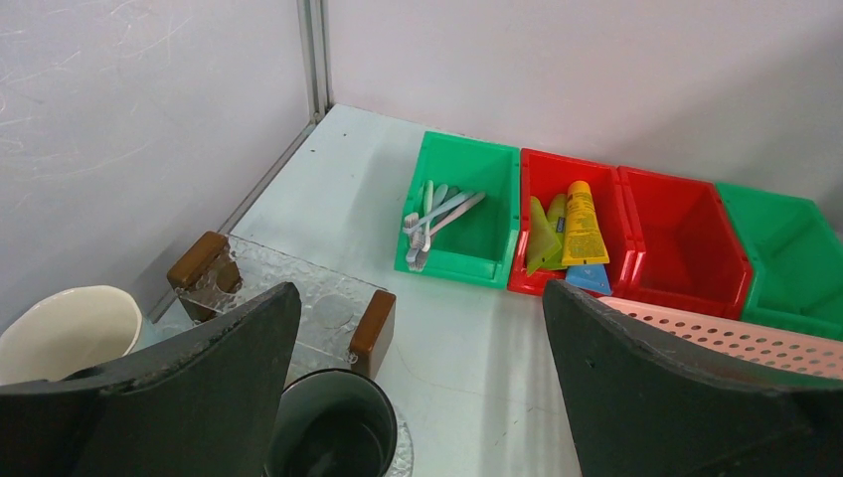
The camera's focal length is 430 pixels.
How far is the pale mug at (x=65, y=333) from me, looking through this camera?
Around 30.8 centimeters

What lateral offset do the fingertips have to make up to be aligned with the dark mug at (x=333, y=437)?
Left: 7.4 centimeters

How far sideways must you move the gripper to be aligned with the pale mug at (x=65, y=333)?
Left: 26.0 centimeters

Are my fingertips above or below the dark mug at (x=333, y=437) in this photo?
Above

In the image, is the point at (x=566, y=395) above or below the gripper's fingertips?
Below

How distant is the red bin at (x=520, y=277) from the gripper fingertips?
Around 31.4 centimeters

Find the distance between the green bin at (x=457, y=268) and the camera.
Around 45.0 centimeters

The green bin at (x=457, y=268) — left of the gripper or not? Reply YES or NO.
NO

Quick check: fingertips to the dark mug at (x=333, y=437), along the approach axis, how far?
Around 2.1 centimeters

